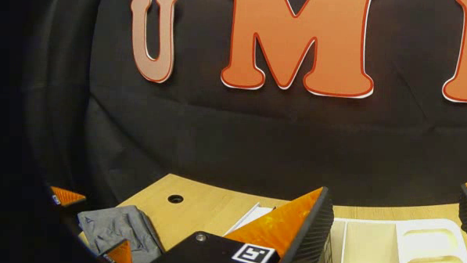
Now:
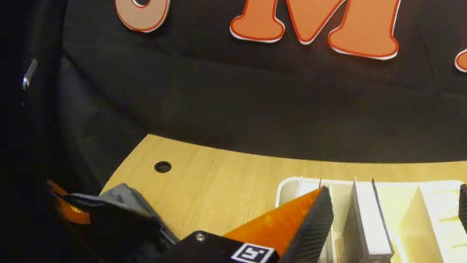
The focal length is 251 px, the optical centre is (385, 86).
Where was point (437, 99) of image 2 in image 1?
[432, 134]
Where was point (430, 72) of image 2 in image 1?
[416, 106]
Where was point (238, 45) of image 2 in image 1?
[230, 93]
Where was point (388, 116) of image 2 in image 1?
[382, 156]
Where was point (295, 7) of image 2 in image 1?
[270, 55]
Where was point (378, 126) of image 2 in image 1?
[374, 168]
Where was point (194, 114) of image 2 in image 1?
[204, 156]
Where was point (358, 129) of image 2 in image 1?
[354, 171]
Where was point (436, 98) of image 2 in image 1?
[431, 133]
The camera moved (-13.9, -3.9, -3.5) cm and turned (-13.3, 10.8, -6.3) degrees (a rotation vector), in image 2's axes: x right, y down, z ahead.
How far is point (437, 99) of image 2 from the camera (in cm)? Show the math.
Same point in image 1: (432, 134)
Lens distortion: too large to triangulate
Depth ≈ 62.9 cm
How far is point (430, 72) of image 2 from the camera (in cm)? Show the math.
Same point in image 1: (416, 106)
Lens distortion: small
With the camera's turn undone = (416, 106) rotated by (13.3, -10.8, 6.3) degrees = (369, 48)
Parallax in x = 369 - 430 = -61 px
Pixels from centre = 369 - 385 = -16 px
Depth = (focal length × move right - pixels from centre × move ahead) / parallax = (251 × (-13.9) - (-16) × (-3.5)) / (-61) = (-3488.9 - 56) / (-61) = -3544.9 / (-61) = 58.1 cm
